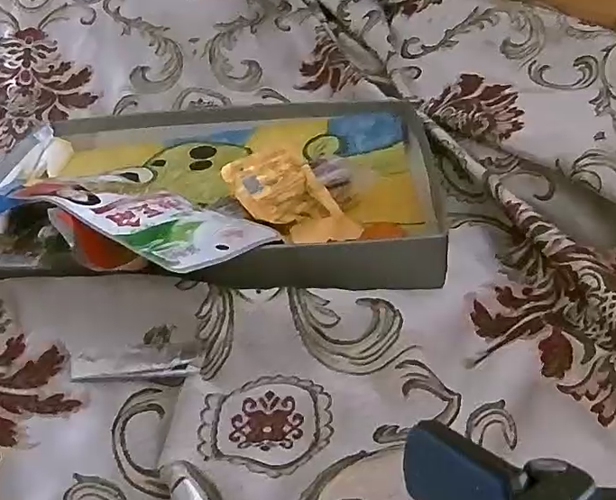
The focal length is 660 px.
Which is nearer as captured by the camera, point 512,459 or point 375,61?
point 512,459

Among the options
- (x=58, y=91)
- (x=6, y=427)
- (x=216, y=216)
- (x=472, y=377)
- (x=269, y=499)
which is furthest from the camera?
(x=58, y=91)

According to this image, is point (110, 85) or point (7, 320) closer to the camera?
point (7, 320)

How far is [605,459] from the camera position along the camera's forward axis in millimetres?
270

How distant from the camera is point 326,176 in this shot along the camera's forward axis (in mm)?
456

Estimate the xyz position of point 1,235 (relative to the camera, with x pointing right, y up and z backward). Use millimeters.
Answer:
(-180, 9, -366)

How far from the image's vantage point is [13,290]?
0.379 m

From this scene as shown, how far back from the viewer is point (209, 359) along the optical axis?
1.120 ft

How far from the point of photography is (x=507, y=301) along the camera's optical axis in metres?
0.383

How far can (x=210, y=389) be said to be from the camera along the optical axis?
0.326 metres

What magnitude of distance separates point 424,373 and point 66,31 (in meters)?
0.592

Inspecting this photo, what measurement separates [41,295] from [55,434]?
11.1cm

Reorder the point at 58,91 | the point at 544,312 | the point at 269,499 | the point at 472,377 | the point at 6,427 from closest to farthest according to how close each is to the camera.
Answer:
the point at 269,499, the point at 6,427, the point at 472,377, the point at 544,312, the point at 58,91

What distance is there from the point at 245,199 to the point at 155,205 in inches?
2.48

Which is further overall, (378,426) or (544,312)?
(544,312)

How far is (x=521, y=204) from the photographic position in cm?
41.7

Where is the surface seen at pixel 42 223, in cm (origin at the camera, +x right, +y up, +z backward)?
(-16.4, 1.7, -39.4)

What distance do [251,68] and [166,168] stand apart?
0.215 m

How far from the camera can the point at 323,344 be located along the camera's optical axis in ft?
1.141

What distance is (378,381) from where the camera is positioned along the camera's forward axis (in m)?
0.329

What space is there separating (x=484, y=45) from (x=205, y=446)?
485 mm

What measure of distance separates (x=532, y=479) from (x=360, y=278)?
0.951ft

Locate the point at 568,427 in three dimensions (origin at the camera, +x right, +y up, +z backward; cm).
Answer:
(12.4, -8.1, -28.9)
